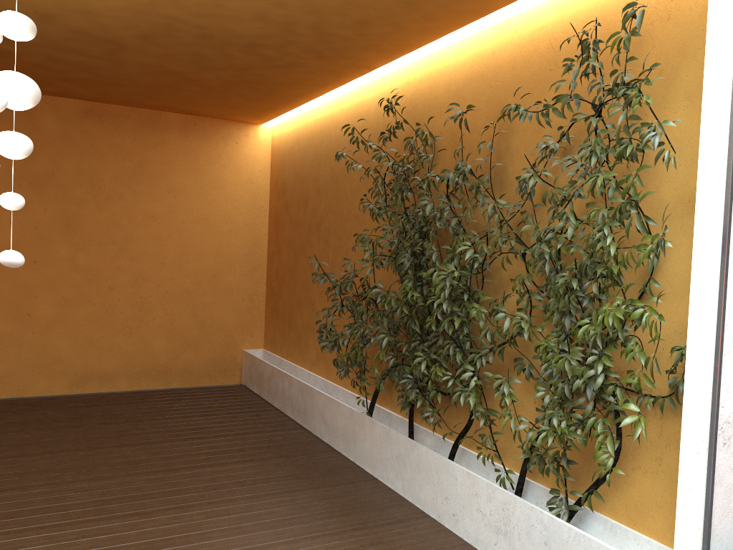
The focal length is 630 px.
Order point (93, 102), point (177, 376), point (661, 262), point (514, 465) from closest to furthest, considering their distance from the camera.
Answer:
point (661, 262) < point (514, 465) < point (93, 102) < point (177, 376)

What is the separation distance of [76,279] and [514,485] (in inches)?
194

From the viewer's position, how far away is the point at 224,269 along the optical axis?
7.20m

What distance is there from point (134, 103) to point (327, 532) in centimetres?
481

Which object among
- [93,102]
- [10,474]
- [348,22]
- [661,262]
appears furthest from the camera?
[93,102]

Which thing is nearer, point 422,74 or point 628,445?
point 628,445

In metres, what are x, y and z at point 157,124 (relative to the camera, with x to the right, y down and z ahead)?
(-2.23, -1.60, 6.78)

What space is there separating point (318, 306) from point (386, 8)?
308 centimetres

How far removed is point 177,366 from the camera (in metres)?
7.02

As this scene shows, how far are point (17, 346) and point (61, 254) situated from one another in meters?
0.99

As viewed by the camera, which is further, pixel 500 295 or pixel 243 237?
pixel 243 237

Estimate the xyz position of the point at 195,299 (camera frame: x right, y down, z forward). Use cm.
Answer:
(-190, 27, 707)

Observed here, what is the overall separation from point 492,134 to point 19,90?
2.58 m

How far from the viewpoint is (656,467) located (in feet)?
9.10

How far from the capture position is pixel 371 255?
13.2 feet

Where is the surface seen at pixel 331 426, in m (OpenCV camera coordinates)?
(-0.28, 1.23, 5.16)

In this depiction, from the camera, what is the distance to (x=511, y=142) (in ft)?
12.0

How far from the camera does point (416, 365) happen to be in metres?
3.72

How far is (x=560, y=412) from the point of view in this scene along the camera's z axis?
276cm

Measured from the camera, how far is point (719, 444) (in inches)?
90.7

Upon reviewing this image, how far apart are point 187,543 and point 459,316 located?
188 centimetres

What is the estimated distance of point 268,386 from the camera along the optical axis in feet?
21.5

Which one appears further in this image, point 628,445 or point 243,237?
point 243,237
